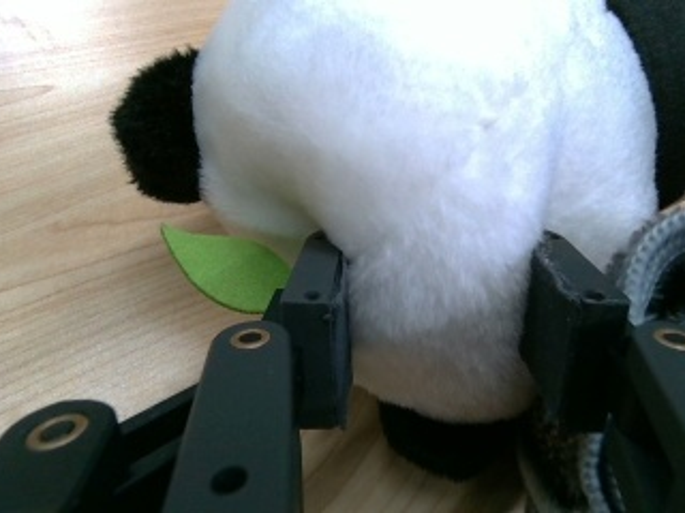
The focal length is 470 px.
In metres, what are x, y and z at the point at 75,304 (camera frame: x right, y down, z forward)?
(-0.078, 0.014, 0.144)

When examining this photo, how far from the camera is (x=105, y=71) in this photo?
191mm

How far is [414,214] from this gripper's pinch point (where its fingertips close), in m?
0.020

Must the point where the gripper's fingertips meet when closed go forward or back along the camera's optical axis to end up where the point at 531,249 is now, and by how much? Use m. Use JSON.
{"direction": "back", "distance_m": 0.024}

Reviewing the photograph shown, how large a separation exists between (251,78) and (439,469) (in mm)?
115

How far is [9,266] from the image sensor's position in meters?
0.145

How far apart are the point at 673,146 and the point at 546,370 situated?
7.5 centimetres

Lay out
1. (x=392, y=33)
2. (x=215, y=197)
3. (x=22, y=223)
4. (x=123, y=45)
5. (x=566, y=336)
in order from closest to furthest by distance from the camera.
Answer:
(x=566, y=336), (x=392, y=33), (x=215, y=197), (x=22, y=223), (x=123, y=45)

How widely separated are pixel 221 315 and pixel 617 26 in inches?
5.32

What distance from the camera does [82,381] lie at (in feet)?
0.440

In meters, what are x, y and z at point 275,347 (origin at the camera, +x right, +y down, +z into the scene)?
(-0.010, 0.014, 0.070)

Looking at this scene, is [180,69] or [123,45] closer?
[180,69]

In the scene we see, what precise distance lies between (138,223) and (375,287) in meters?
0.104

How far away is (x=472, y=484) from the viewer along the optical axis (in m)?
0.146

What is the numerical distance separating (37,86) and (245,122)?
0.119m

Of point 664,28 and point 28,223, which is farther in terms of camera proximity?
point 28,223

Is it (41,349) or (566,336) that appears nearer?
(566,336)

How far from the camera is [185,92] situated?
4.30 inches

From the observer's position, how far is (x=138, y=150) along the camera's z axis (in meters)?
0.125

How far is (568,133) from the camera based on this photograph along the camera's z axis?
0.098 m

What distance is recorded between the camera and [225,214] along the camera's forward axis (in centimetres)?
12.1

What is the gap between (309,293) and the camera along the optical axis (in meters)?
0.078

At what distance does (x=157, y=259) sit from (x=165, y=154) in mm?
44

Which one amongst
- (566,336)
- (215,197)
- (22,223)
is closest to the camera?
(566,336)

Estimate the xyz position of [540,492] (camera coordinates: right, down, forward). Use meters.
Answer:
(0.053, 0.064, 0.120)

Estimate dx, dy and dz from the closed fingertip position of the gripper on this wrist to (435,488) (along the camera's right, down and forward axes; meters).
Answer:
(0.009, 0.071, 0.033)

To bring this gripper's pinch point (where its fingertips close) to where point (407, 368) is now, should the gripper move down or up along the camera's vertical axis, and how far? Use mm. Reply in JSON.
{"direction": "down", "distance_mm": 22}
